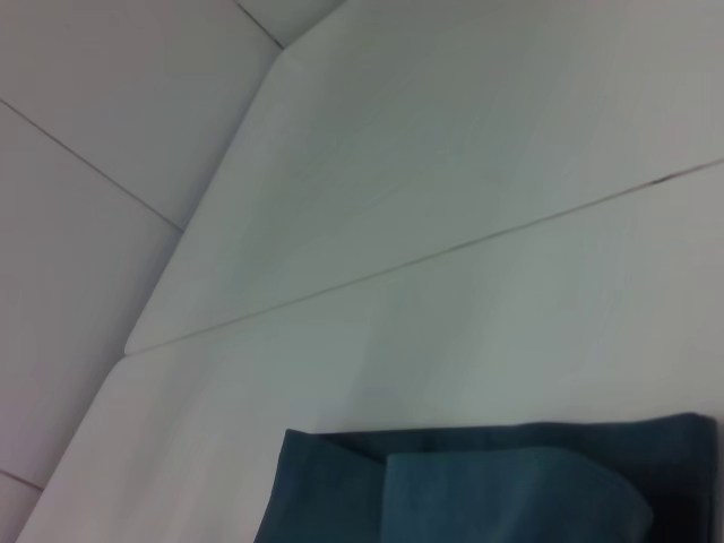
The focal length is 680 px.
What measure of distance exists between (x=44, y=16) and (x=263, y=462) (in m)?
0.780

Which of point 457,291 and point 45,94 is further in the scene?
point 45,94

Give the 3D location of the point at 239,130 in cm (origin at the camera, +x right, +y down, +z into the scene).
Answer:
(-21.0, -23.6, 111.7)

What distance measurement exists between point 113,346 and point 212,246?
21.2 cm

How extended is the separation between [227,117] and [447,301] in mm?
801

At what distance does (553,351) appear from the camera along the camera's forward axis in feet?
1.176

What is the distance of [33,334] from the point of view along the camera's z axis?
883 mm

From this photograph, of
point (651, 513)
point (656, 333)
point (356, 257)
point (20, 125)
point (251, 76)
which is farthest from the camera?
point (251, 76)

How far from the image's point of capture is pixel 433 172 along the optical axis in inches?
22.22

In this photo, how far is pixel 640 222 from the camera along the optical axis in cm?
36.9

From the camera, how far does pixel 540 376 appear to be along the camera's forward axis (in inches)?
13.97

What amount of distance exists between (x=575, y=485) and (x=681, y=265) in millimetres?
127

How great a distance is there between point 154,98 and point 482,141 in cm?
68.8

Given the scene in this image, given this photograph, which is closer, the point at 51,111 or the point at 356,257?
the point at 356,257

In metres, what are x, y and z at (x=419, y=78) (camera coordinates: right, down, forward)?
(0.052, -0.202, 0.704)

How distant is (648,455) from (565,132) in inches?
9.91

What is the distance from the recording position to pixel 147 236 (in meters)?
1.010

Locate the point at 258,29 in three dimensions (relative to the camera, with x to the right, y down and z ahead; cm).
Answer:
(-19.1, -42.8, 120.3)

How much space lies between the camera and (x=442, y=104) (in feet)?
2.063

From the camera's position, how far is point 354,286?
54.9 centimetres

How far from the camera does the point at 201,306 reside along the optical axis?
0.769 meters

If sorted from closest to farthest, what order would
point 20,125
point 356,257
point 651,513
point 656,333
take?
1. point 651,513
2. point 656,333
3. point 356,257
4. point 20,125
